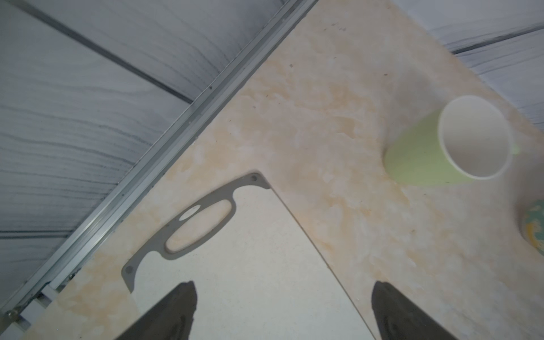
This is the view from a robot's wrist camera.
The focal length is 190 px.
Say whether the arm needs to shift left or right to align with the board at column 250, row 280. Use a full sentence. Relative to the gripper, the board at column 250, row 280 is on the left.
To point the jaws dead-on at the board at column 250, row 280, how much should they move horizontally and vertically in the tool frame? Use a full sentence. To line the gripper up with the board at column 250, row 280 in its own frame, it should move 0.033 m left and 0.127 m down.
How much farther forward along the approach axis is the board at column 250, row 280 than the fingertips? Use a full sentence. Counting only the direction the gripper points, the board at column 250, row 280 is ahead of the jaw tips by 0.095 m.
